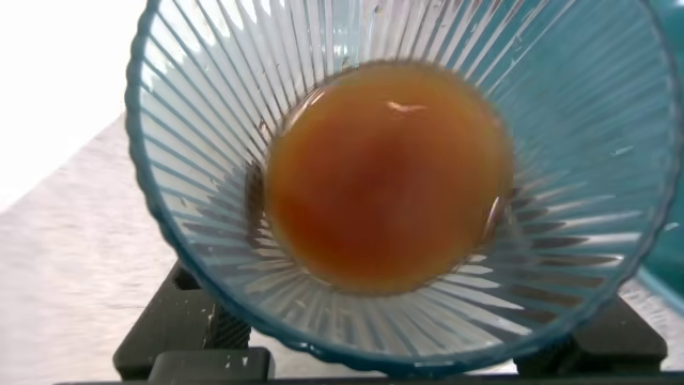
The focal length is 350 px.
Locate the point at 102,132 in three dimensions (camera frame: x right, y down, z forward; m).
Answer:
(-0.283, -0.072, 0.415)

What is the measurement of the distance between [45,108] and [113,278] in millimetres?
220

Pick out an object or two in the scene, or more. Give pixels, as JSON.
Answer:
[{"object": "liquid", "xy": [385, 176]}, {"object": "cup", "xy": [214, 267]}]

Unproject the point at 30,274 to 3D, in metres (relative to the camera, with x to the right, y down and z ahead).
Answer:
(-0.355, 0.097, 0.397)

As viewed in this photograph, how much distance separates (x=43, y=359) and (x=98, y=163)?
0.708 feet

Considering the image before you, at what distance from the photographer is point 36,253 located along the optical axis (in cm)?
40.2

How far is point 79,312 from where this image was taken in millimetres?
355

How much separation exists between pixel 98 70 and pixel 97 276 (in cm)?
23.5

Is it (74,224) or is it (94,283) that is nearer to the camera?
(94,283)

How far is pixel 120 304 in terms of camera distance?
1.112 feet

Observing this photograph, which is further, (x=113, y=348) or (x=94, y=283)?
(x=94, y=283)

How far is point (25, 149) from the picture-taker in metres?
0.397

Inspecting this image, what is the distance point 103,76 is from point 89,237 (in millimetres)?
184

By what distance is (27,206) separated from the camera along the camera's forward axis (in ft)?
1.417

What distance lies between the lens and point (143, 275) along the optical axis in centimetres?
33.7

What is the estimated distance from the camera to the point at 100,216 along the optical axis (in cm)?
37.9

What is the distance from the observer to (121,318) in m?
0.334

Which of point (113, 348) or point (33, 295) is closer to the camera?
point (113, 348)
